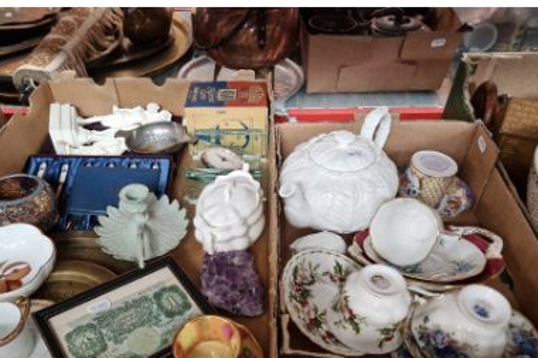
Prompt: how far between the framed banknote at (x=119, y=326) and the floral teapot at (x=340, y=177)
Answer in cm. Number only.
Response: 32.5

